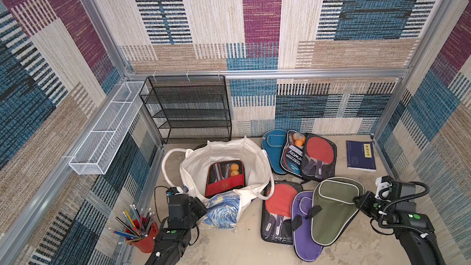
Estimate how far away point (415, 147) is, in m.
0.957
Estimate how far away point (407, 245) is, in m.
0.532
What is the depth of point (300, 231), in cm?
85.7
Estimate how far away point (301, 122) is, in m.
1.203
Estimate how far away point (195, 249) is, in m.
0.863
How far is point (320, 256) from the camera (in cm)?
84.5
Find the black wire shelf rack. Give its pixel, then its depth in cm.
(190, 108), 111.1 cm
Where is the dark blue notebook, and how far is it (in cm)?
(361, 155), 113.8 cm
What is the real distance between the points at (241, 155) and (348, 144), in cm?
57.6
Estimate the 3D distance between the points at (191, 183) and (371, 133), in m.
0.999
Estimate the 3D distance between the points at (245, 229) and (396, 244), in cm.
59.0
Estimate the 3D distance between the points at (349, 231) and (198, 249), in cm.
59.8
